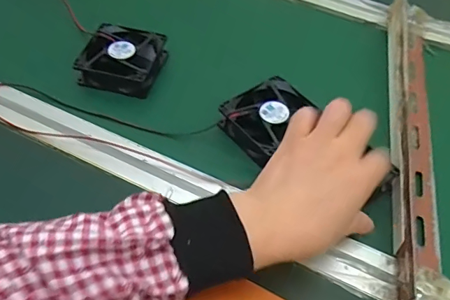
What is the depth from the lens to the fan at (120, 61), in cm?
49.8
